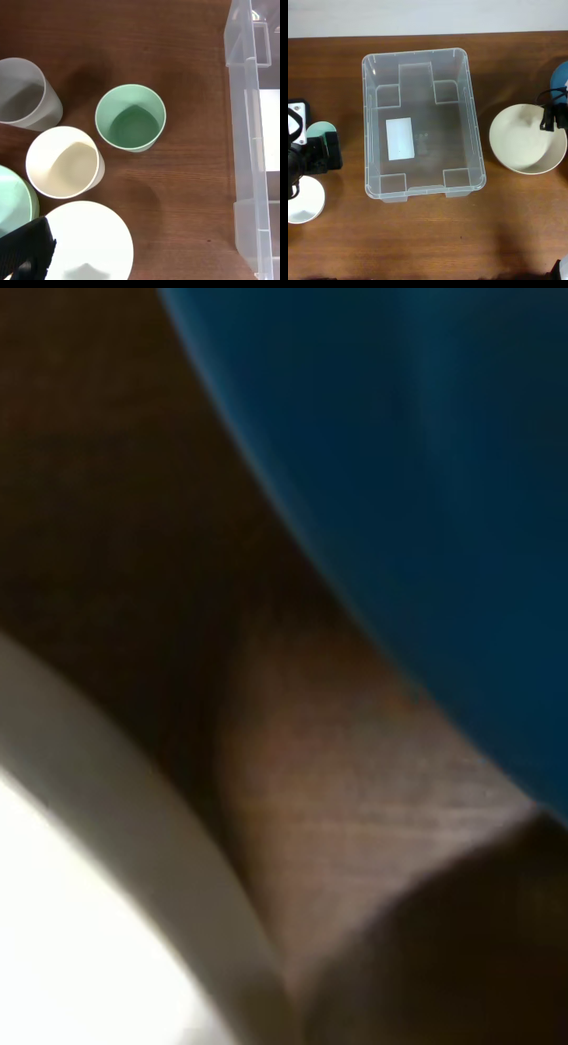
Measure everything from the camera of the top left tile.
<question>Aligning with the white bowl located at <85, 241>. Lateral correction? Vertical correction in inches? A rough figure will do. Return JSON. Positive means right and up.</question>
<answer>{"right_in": -5, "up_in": -7}</answer>
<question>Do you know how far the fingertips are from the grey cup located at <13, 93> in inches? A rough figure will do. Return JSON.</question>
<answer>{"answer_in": 13}</answer>
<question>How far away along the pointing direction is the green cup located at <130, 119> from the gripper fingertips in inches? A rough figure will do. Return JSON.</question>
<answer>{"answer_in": 11}</answer>
